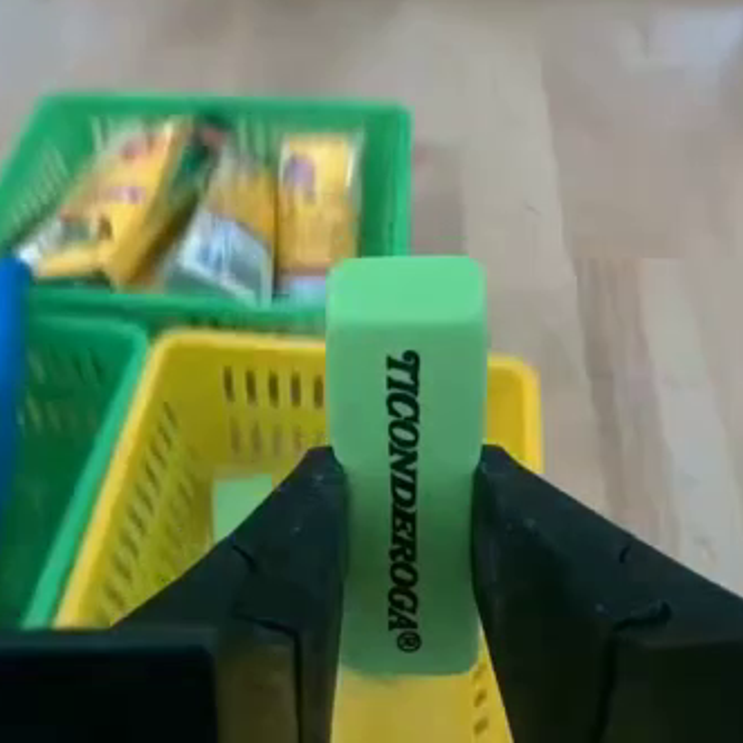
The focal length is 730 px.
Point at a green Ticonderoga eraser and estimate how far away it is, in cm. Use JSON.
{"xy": [407, 340], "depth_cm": 9.1}
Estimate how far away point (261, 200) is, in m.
0.280
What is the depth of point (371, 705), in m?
0.205
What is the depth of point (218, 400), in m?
0.229
